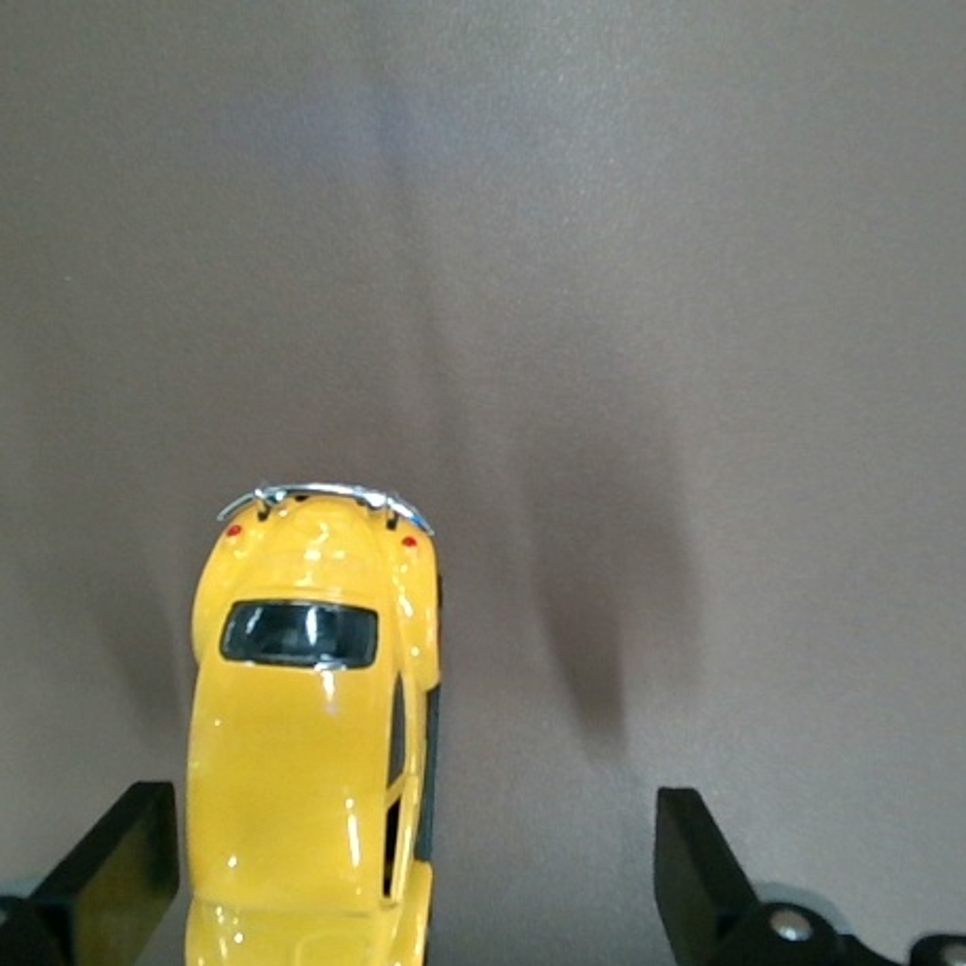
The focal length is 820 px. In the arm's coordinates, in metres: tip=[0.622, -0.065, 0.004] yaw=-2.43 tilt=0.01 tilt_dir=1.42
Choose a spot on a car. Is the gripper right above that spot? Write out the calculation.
Car: pixel (315, 610)
Spot straight below the gripper: (423, 806)
Gap right in the picture ≈ -0.015 m
Gap up in the picture ≈ 0.046 m
Picture right, in the arm's axes = (cos(yaw), sin(yaw)) = (cos(-2.43), sin(-2.43)) = (-0.757, -0.653)
Picture up, in the arm's axes = (-sin(yaw), cos(yaw)) = (0.653, -0.757)
Move = gap right * picture right + gap up * picture up = -0.015 * (-0.757, -0.653) + 0.046 * (0.653, -0.757) = (0.041, -0.025) m
New position = tip + move = (0.622, -0.065) + (0.041, -0.025) = (0.663, -0.090) m
Length of the move = sqrt(0.041^2 + (-0.025)^2) = 0.048 m
Lined up (within 0.02 m)? 0.048 >= 0.02, so no
